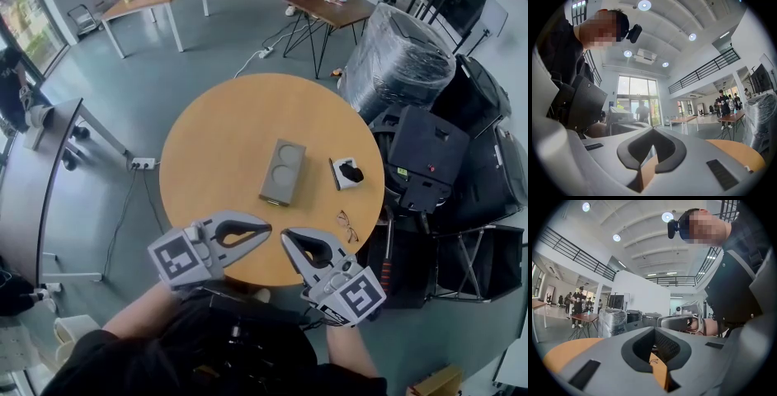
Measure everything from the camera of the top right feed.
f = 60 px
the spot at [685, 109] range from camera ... 775.9 cm
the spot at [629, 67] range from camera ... 501.6 cm
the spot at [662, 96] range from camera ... 638.0 cm
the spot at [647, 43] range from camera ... 402.2 cm
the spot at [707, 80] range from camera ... 333.3 cm
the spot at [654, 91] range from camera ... 658.0 cm
